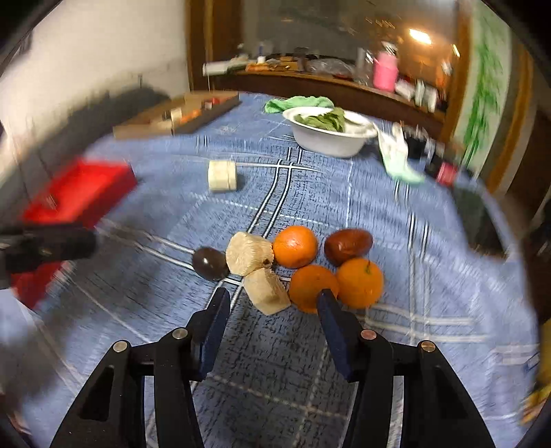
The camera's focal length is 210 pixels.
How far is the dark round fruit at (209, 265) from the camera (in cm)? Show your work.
Real span ≈ 2.7 cm
Edges: (204, 246), (214, 281)
Apparent span = sqrt((214 - 204)^2 + (281 - 246)^2) = 36 px
Depth = focal length * real span / apparent span = 210 * 2.7 / 36 = 15.8 cm
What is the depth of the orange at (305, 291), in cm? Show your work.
Real span ≈ 3.2 cm
Edges: (292, 303), (330, 271)
Apparent span = sqrt((330 - 292)^2 + (303 - 271)^2) = 50 px
Depth = focal length * real span / apparent span = 210 * 3.2 / 50 = 13.4 cm
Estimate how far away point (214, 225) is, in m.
0.199
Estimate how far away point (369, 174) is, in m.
0.260
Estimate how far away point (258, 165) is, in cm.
26.0
